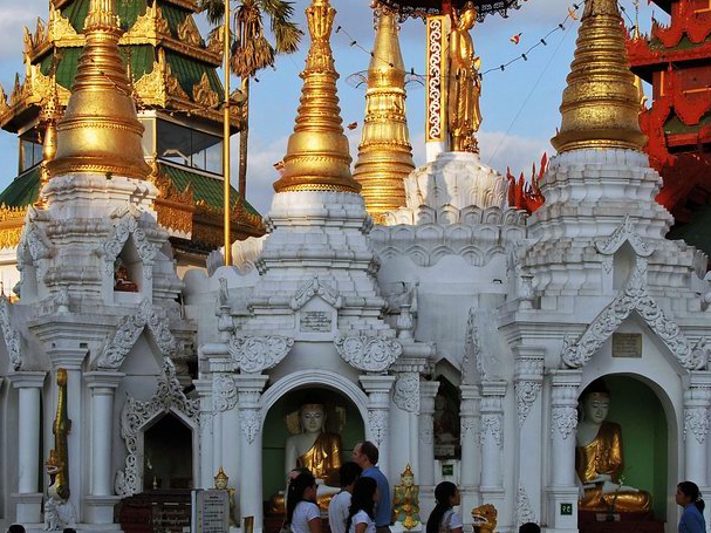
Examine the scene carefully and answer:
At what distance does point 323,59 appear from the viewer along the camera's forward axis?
2624 cm

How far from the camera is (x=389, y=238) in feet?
86.3

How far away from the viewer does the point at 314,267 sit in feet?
80.2

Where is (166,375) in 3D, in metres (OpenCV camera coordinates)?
(-2.82, 1.62, 26.68)

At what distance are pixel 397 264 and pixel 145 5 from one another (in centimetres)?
2894

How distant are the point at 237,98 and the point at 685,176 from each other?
15.9 meters

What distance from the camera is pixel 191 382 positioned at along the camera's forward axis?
87.3 ft

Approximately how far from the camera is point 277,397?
23505mm

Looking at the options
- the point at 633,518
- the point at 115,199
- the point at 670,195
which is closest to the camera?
the point at 633,518

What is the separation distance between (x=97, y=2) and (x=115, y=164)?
3.09 m

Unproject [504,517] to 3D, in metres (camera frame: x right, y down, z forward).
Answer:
(1.93, 3.25, 23.34)

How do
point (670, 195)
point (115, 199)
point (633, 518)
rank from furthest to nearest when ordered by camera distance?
1. point (670, 195)
2. point (115, 199)
3. point (633, 518)

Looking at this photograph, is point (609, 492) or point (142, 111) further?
point (142, 111)

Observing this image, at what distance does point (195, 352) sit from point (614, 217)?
6991 millimetres

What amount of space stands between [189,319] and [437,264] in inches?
164

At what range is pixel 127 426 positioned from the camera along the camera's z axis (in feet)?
86.7

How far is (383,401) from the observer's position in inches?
920

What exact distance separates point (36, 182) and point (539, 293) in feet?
96.3

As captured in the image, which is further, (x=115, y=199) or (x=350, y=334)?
(x=115, y=199)

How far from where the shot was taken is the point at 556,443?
75.6 feet

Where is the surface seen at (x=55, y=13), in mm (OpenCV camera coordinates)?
(-9191, -7748, 54210)

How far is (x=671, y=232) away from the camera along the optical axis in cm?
4464

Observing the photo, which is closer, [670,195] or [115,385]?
[115,385]
